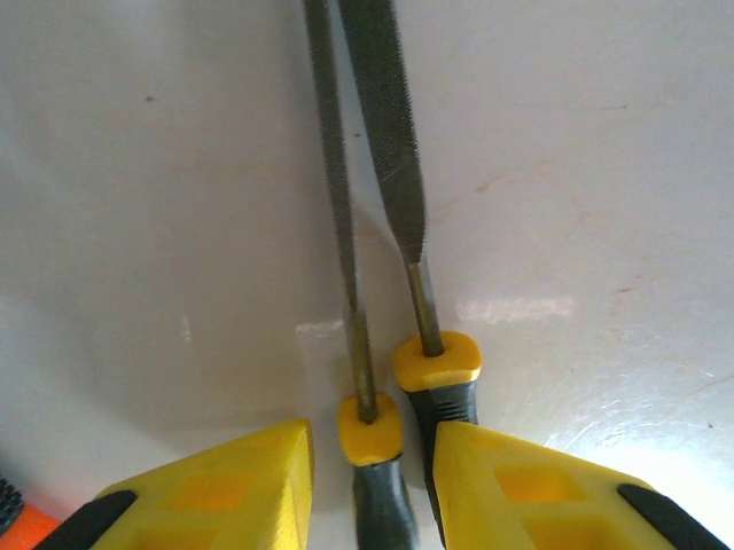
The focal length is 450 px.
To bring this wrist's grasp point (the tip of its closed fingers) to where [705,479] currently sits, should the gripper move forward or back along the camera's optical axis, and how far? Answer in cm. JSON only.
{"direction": "forward", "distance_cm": 4.0}

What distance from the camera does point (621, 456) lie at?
0.401 feet

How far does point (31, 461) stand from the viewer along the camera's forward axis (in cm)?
9.1

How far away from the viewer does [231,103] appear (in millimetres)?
67

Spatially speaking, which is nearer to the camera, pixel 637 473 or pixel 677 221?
pixel 677 221

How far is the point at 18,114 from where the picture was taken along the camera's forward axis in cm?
6.3

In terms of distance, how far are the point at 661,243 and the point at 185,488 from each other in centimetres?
9.8

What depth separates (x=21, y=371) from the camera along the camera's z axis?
0.268 ft

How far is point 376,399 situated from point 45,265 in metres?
0.065

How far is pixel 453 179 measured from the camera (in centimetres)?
7.8

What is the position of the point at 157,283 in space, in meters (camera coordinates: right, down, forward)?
(-0.037, 0.002, 0.078)

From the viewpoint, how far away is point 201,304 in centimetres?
8.1

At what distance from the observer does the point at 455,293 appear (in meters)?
0.089

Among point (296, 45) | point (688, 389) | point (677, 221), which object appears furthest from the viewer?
point (688, 389)

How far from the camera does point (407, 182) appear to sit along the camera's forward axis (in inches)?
2.91

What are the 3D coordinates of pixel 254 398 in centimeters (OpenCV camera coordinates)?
(-2.3, 2.6, 9.3)

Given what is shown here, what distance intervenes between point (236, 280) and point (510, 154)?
0.173ft

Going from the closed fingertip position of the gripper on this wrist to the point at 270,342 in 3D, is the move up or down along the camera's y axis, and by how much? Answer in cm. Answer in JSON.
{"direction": "up", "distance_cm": 2.2}

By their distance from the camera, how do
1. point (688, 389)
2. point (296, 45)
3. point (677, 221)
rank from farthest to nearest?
point (688, 389)
point (677, 221)
point (296, 45)

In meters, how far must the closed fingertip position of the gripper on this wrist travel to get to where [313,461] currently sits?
0.014

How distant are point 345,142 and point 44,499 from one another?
0.099 metres

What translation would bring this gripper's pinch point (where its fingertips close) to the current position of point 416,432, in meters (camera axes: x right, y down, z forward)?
(0.010, 0.002, 0.011)

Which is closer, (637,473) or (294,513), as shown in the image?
(294,513)

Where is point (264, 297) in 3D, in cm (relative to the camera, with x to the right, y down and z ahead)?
(-1.9, 0.4, 8.3)

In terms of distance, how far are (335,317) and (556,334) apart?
4.9cm

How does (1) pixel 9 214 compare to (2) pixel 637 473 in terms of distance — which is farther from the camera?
(2) pixel 637 473
